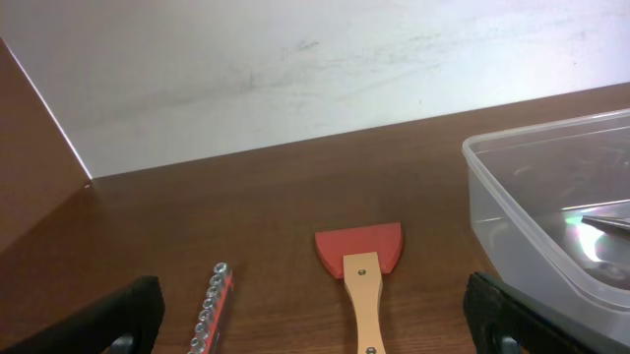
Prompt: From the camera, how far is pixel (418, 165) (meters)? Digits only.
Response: 0.469

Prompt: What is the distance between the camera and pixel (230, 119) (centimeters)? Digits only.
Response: 62.1

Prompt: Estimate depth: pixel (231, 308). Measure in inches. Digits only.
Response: 12.2

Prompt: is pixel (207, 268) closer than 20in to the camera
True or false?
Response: True

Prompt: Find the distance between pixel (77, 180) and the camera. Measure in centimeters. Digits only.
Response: 65.5

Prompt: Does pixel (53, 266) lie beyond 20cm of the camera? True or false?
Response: True

